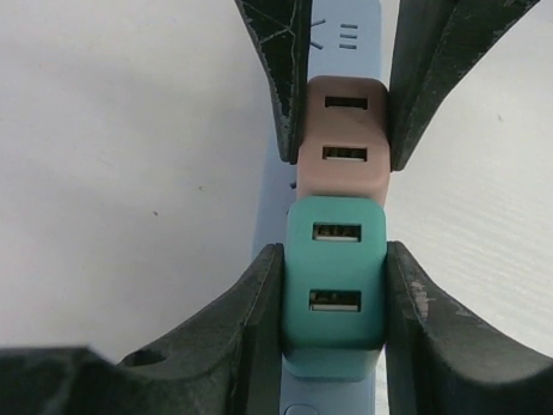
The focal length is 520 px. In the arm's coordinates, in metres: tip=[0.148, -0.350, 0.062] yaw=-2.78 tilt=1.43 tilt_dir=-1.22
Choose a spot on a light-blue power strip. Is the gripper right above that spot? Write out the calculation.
Light-blue power strip: at (326, 408)
Going straight down, the gripper lands at: (336, 253)
Gap right in the image ≈ -0.002 m
Gap up in the image ≈ -0.038 m
Image right, in the arm's axes = (cos(yaw), sin(yaw)) = (cos(-2.78), sin(-2.78)) = (-0.935, -0.354)
Image up, in the arm's axes = (-sin(yaw), cos(yaw)) = (0.354, -0.935)
Move = gap right · image right + gap up · image up = -0.002 · (-0.935, -0.354) + (-0.038) · (0.354, -0.935) = (-0.012, 0.036) m
Target = tip + move = (0.148, -0.350) + (-0.012, 0.036) = (0.136, -0.314) m
Distance to move = √((-0.012)² + 0.036²) = 0.038 m
Lined up (within 0.02 m)? 0.038 ≥ 0.02, so no
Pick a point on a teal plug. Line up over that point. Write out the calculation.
Teal plug: at (333, 285)
Going straight down, the gripper lands at: (336, 253)
Gap right in the image ≈ -0.001 m
Gap up in the image ≈ -0.018 m
Image right, in the arm's axes = (cos(yaw), sin(yaw)) = (cos(-2.78), sin(-2.78)) = (-0.935, -0.354)
Image up, in the arm's axes = (-sin(yaw), cos(yaw)) = (0.354, -0.935)
Move = gap right · image right + gap up · image up = -0.001 · (-0.935, -0.354) + (-0.018) · (0.354, -0.935) = (-0.005, 0.017) m
Target = tip + move = (0.148, -0.350) + (-0.005, 0.017) = (0.143, -0.333) m
Distance to move = √((-0.005)² + 0.017²) = 0.018 m
Already lined up (within 0.02 m)? 0.018 < 0.02, so yes
